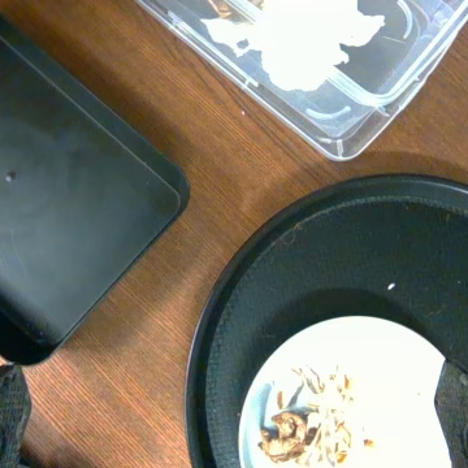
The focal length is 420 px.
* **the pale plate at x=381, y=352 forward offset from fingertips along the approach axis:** 198 mm
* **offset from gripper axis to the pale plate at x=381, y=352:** right 120 mm, then down 167 mm
